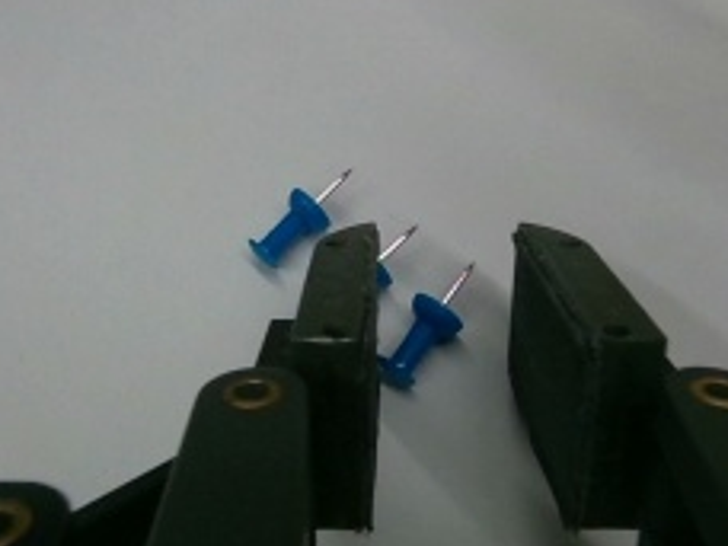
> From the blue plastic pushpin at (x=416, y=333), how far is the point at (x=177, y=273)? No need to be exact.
44 millimeters.
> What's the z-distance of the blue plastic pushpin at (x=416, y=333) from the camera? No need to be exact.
111 millimeters.
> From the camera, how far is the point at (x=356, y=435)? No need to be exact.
73 millimeters.
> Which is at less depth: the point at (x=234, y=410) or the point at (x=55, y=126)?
The point at (x=234, y=410).
